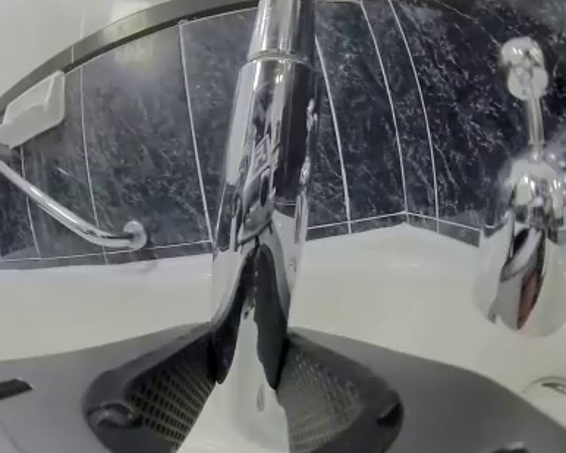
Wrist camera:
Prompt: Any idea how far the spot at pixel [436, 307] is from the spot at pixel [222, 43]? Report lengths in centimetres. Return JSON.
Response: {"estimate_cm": 46.9}

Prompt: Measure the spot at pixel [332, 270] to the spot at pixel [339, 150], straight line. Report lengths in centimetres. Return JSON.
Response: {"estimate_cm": 18.7}

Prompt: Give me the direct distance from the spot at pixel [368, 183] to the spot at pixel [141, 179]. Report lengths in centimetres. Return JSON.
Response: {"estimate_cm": 38.5}

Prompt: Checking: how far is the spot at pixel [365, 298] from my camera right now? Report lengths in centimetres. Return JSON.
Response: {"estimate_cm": 23.5}

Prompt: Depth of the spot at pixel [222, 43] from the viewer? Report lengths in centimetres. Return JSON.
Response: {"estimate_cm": 29.3}

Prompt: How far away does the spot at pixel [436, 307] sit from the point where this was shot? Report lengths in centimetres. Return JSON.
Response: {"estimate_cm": 19.5}

